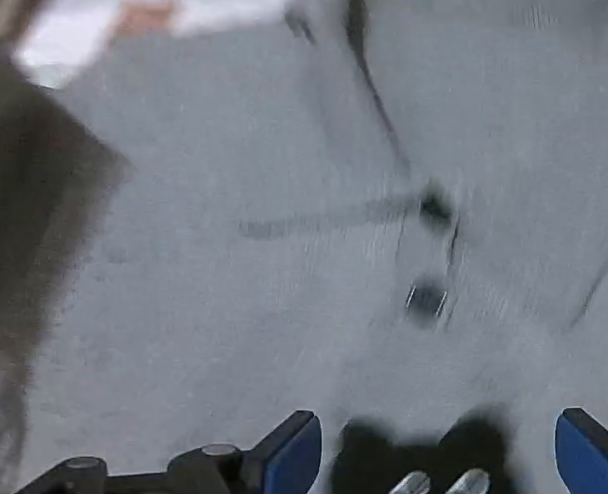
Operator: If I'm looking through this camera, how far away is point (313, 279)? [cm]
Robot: 31.0
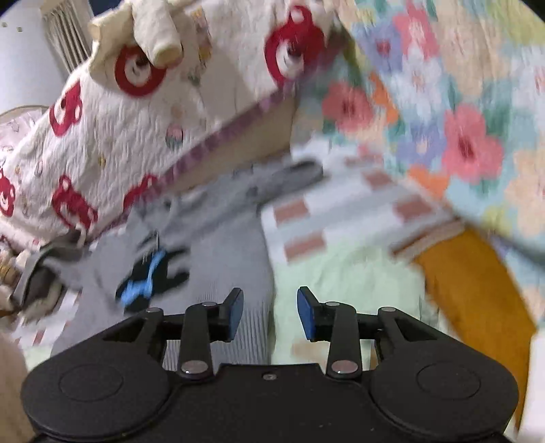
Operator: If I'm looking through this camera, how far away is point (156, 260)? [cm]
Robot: 44.8
